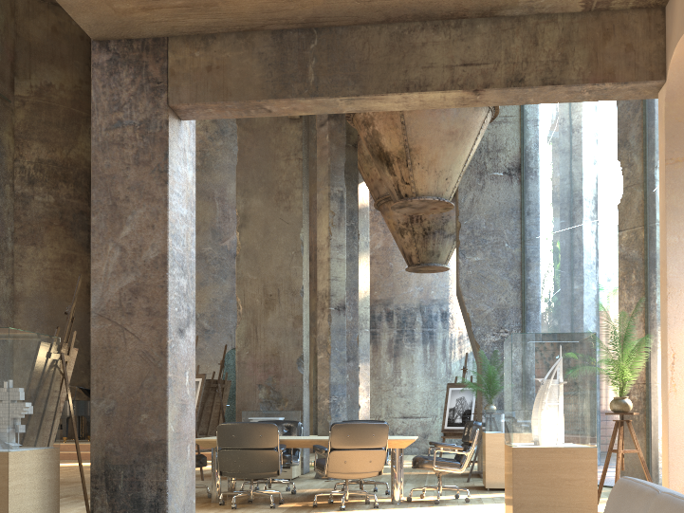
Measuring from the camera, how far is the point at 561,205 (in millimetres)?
46966

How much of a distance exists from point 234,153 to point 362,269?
232 inches

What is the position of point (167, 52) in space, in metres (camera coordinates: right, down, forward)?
(-1.33, -1.53, 6.72)

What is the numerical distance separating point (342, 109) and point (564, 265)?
40.2 m

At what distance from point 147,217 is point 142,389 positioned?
4.30ft

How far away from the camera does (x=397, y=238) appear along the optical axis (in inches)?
618

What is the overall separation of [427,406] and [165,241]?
44.9 ft

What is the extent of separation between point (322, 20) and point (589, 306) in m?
21.2

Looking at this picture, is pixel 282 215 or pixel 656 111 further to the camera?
pixel 656 111

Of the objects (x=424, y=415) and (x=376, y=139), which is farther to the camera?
(x=424, y=415)

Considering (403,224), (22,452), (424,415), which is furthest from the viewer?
(424,415)

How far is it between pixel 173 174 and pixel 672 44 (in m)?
3.73

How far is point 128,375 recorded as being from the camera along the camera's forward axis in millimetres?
6286

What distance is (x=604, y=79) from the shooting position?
626 centimetres

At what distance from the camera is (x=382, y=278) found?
780 inches

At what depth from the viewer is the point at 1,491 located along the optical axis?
5.30 meters

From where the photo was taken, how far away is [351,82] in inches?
255

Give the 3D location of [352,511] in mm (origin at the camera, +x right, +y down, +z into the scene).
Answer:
(104, 2494, 7937)

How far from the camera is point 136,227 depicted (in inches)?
256

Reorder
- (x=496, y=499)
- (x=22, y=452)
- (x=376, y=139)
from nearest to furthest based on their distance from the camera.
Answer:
1. (x=22, y=452)
2. (x=496, y=499)
3. (x=376, y=139)

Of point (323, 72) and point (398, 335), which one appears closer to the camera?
point (323, 72)

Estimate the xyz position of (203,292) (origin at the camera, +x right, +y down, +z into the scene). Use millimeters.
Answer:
(-3375, 882, 20455)

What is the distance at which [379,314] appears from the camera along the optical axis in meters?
19.7
